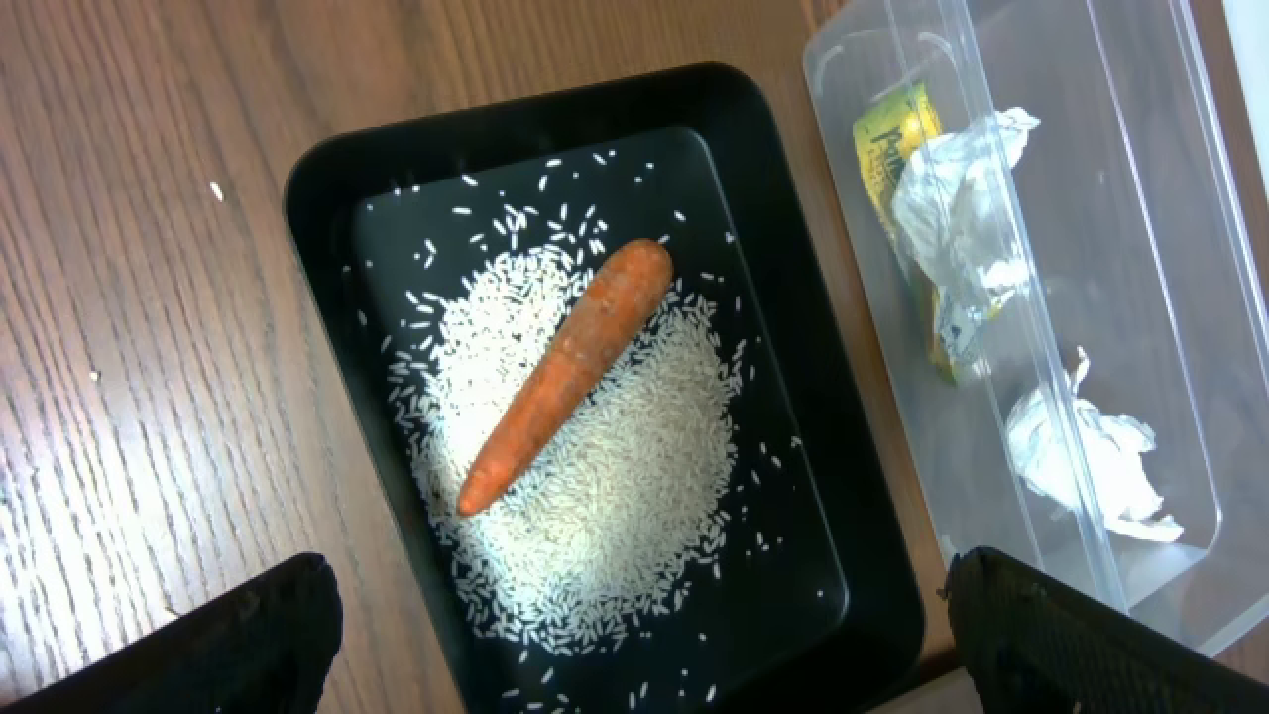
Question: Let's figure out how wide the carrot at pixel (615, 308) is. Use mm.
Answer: approximately 22 millimetres

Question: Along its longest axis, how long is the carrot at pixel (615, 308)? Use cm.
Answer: approximately 12.9 centimetres

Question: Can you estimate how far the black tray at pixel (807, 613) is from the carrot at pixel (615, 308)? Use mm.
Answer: approximately 174 millimetres

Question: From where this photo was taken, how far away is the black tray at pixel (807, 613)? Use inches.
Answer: approximately 12.0 inches

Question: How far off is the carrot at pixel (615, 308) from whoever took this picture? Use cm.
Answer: approximately 25.0 centimetres

